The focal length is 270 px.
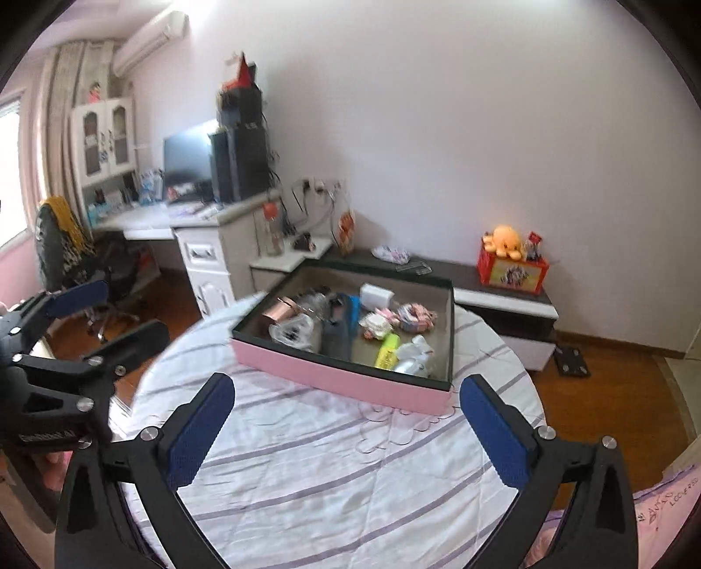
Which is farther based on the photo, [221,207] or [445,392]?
[221,207]

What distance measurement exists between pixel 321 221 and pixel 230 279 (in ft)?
1.92

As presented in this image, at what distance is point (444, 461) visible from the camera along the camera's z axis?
23.0cm

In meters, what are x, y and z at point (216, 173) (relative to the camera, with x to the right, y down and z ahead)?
(-0.599, -0.589, 1.060)

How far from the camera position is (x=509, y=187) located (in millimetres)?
1044

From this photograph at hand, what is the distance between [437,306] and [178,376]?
43.1 centimetres

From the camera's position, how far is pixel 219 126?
963 millimetres

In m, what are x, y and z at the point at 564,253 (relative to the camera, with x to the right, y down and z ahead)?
(1.189, -0.254, 1.090)

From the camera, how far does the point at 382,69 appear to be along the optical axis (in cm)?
91.1

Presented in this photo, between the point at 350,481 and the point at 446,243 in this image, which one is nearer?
the point at 350,481

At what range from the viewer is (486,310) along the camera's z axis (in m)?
1.02

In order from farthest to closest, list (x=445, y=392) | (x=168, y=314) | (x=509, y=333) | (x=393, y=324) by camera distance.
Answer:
(x=168, y=314) > (x=509, y=333) > (x=393, y=324) > (x=445, y=392)

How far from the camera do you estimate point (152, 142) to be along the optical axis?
4.682 ft

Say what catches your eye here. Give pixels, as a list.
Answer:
- office chair (88, 263)

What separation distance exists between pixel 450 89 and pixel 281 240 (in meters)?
1.11

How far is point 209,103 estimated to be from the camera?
1188 millimetres

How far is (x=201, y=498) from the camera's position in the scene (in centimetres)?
18.6

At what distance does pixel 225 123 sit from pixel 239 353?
3.852 ft
